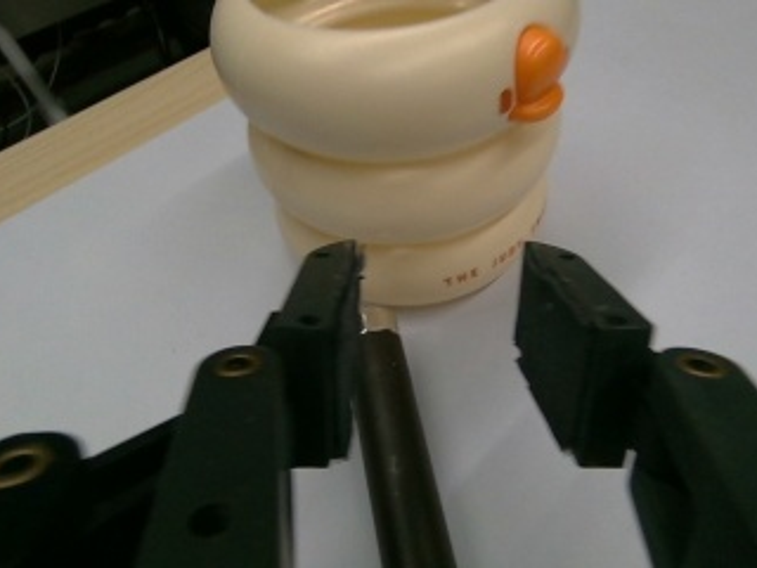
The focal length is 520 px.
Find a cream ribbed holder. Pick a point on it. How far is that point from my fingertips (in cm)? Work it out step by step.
Where the fingertips would meet: pixel (450, 293), depth: about 11.2 cm
Cream ribbed holder: pixel (396, 93), depth: about 11.5 cm
Ahead = object depth - fingertip depth = 11.5 - 11.2 = 0.3 cm
Right of the fingertips: about -1.2 cm
Down from the fingertips: about -4.5 cm
Distance = sqrt(ahead^2 + right^2 + down^2) = sqrt(0.3^2 + (-1.2)^2 + (-4.5)^2) = 4.7 cm
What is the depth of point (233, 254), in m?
0.210
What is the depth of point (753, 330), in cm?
17.1
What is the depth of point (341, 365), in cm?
8.4
